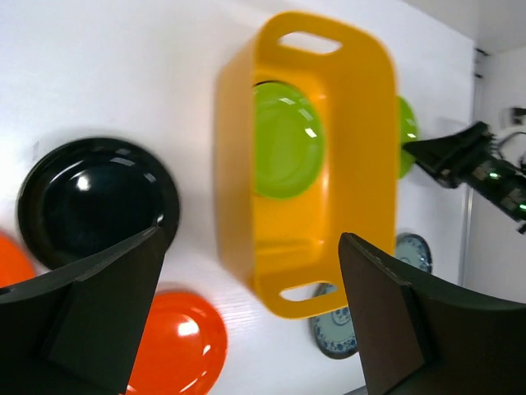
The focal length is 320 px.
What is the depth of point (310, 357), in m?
0.506
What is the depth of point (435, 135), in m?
0.647
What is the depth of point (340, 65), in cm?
42.4
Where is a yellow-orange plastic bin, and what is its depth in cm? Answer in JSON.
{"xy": [278, 244], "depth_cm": 45.6}
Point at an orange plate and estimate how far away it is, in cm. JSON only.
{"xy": [182, 354], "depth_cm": 38.7}
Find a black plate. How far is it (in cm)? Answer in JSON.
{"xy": [95, 191], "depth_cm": 32.5}
